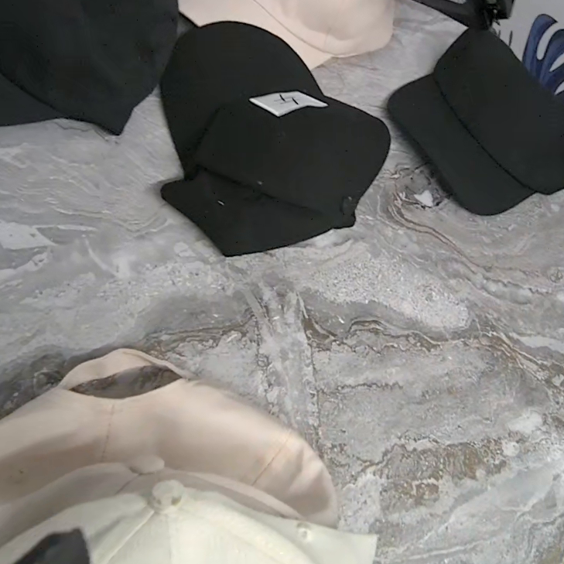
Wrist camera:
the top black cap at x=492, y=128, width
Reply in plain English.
The top black cap at x=492, y=128 is roughly 183 millimeters across.
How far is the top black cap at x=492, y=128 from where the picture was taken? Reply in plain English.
The top black cap at x=492, y=128 has a depth from the camera of 558 millimeters.
